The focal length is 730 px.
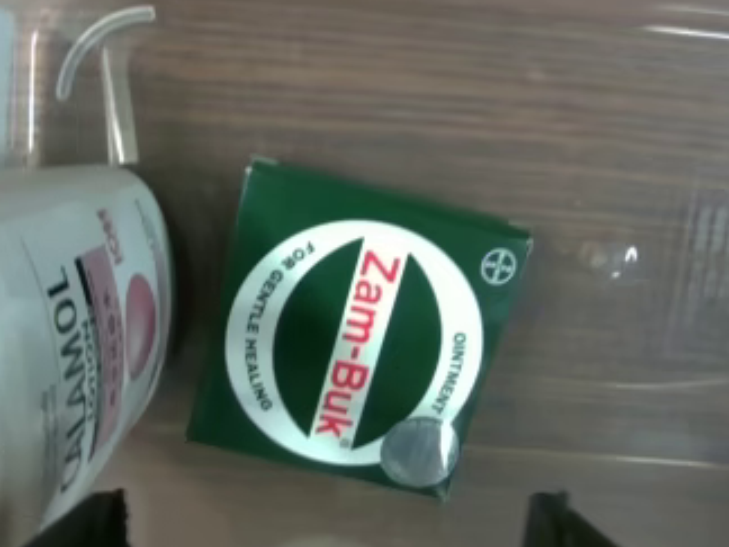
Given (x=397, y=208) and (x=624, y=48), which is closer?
(x=397, y=208)

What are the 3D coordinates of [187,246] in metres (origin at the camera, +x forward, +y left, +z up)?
(0.185, 0.045, 0.007)

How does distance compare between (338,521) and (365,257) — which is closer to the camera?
(365,257)

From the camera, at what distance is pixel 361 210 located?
0.155m

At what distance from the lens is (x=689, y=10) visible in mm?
182

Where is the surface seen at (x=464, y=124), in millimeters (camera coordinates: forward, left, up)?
(183, -25, 37)

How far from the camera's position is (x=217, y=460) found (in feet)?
0.643

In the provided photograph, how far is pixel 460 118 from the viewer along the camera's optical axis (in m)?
0.183

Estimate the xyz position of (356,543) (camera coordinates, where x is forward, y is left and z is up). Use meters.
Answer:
(0.202, 0.002, -0.075)

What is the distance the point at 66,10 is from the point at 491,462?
0.523ft

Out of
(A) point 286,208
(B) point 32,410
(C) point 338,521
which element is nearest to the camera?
(B) point 32,410

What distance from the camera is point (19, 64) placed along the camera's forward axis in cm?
17.4

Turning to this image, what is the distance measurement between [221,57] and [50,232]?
0.267ft

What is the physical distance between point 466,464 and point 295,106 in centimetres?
10.5

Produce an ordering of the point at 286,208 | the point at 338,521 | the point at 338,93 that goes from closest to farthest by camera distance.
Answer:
the point at 286,208 < the point at 338,93 < the point at 338,521

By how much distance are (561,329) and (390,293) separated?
59 mm

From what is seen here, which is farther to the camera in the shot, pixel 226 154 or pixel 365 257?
pixel 226 154

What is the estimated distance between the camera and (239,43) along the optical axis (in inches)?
6.96

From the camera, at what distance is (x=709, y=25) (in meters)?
0.182

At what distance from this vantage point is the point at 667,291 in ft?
0.637

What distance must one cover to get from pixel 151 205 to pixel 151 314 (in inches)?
1.17

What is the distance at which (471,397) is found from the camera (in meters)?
0.166

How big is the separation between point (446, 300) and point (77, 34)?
0.110 metres
